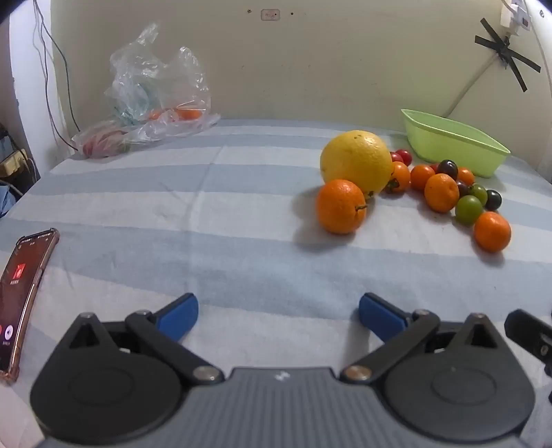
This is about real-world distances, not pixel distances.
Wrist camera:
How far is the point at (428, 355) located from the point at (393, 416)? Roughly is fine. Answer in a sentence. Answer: That's roughly 26 mm.
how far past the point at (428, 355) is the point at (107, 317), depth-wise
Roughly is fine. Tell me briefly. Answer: Around 82 mm deeper.
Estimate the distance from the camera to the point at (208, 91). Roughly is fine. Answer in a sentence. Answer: It's roughly 431 mm from the lens.
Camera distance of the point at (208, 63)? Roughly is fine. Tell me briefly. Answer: 416 mm.
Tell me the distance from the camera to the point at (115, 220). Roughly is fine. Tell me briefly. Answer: Somewhere near 224 mm.
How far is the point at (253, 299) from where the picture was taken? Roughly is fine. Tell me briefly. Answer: Somewhere near 160 mm.
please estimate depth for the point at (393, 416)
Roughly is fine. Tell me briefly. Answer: 44 mm, roughly.
